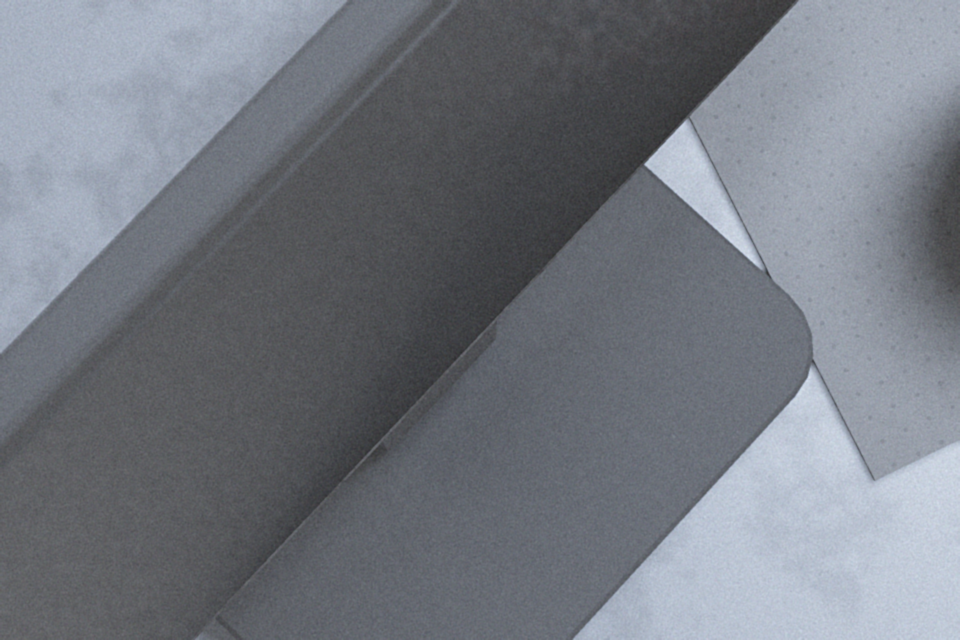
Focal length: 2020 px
### In terms of distance from the camera, does the surface at <56, 461> exceed the surface at <866, 514>?
a. No
b. Yes
a. No

### I'm checking: the surface at <203, 67> further than 1.5 m from the camera?
a. Yes
b. No
b. No

### How far from the camera would you say the surface at <231, 22> is?
a. 1.74 m
b. 0.74 m
c. 0.48 m
d. 1.14 m
b. 0.74 m

### For the log: distance between the surface at <56, 461> and the surface at <866, 514>?
a. 0.71 m
b. 0.48 m
b. 0.48 m

### What's the distance from my viewpoint to the surface at <482, 446>?
a. 0.70 m
b. 1.21 m
c. 2.10 m
d. 3.63 m
a. 0.70 m

### Tell me the distance from the viewpoint to the surface at <598, 561>.
a. 0.70 m
b. 1.08 m
a. 0.70 m

